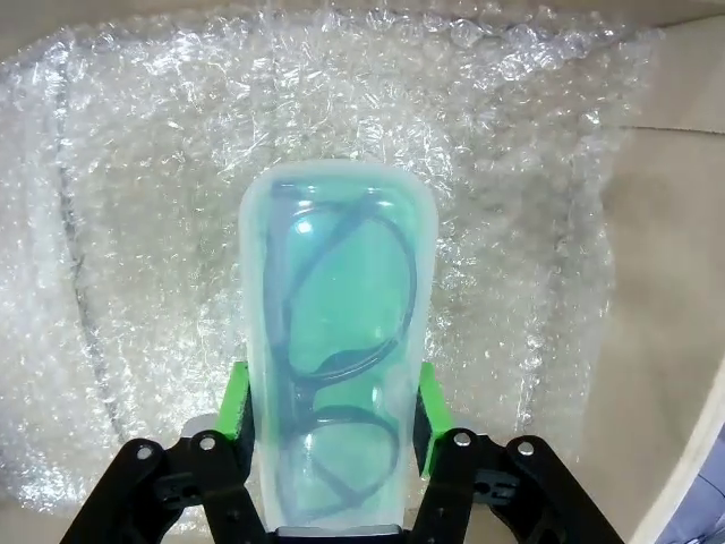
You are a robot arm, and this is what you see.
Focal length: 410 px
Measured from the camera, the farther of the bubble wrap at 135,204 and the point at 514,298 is the point at 514,298.
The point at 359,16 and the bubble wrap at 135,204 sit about 10.4 cm from each other.
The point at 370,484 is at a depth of 14.1 cm.
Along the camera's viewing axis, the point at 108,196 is 13.4 cm out.
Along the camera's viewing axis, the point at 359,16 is 11.3 cm out.
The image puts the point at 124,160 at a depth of 13.0 cm.
